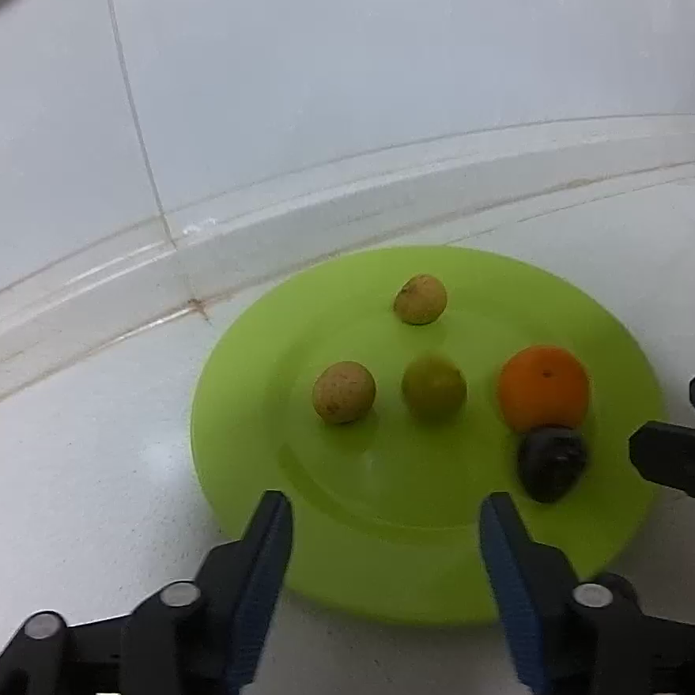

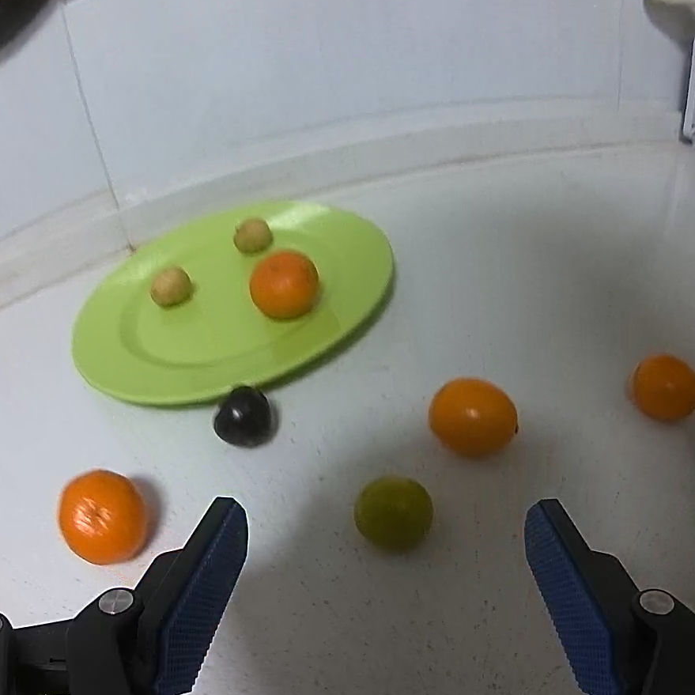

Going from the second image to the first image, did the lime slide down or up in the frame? up
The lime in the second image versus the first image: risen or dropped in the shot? dropped
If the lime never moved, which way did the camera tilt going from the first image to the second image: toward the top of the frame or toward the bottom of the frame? toward the top of the frame
